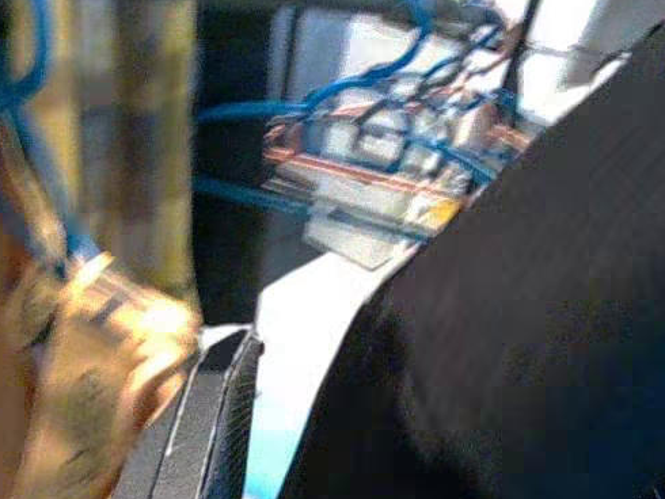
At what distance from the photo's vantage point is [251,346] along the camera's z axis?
0.345 ft

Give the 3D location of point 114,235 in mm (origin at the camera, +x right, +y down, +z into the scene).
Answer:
(-140, -9, 351)

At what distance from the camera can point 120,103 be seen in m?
0.315

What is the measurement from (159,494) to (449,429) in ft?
0.132

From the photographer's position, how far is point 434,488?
2.97 inches

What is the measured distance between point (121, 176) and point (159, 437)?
28.7cm

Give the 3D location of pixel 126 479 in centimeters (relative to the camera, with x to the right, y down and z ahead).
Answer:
(-2.8, 3.2, 7.3)

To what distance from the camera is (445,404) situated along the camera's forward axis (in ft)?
0.253

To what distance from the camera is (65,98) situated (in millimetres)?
287

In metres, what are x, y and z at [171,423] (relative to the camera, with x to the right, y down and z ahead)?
(-0.025, 0.027, 0.082)

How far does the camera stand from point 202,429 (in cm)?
8.0

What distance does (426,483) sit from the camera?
0.077m

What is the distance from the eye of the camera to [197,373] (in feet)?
0.302

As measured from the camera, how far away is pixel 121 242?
35.5 centimetres
